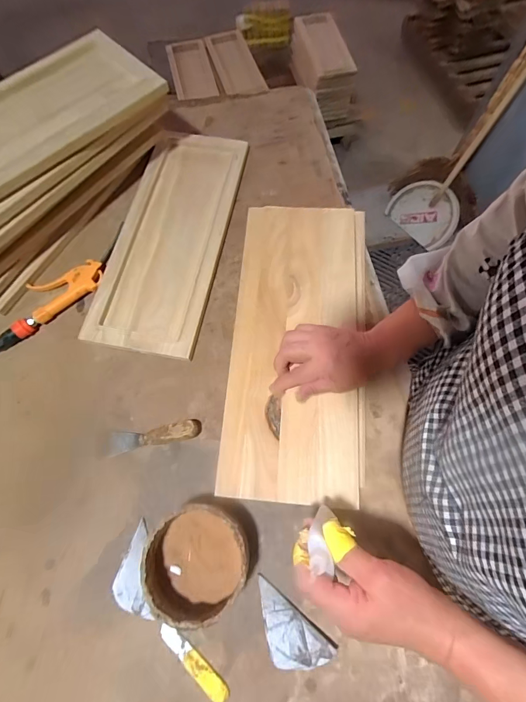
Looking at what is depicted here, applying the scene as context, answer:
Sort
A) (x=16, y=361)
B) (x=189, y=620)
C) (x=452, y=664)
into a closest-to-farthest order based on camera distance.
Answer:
(x=452, y=664)
(x=189, y=620)
(x=16, y=361)

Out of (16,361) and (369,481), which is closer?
(369,481)

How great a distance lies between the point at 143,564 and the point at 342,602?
222mm

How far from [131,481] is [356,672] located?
0.355m

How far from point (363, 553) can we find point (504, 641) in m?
0.111

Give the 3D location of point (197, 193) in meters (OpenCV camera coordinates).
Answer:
(-0.127, -0.304, 0.660)

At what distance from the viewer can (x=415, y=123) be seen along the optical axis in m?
1.681

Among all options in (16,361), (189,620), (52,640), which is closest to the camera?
(189,620)

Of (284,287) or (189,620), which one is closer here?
(189,620)

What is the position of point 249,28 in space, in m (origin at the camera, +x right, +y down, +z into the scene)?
(-0.077, -1.881, 2.001)

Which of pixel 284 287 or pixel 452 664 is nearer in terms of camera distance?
pixel 452 664

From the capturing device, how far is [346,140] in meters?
1.697

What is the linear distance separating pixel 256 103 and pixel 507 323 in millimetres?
752

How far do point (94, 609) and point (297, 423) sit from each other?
33.5cm

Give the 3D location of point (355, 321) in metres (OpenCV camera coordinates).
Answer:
(0.136, -0.043, 0.502)

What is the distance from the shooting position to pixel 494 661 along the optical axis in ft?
0.828

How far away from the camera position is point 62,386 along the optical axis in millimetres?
532

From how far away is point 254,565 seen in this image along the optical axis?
430 millimetres

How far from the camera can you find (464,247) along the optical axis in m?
0.344

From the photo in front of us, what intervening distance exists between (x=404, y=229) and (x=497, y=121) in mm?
466

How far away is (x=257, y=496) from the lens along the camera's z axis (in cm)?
42.7

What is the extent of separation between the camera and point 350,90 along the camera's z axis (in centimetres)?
155.6

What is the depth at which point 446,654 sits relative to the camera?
263 mm
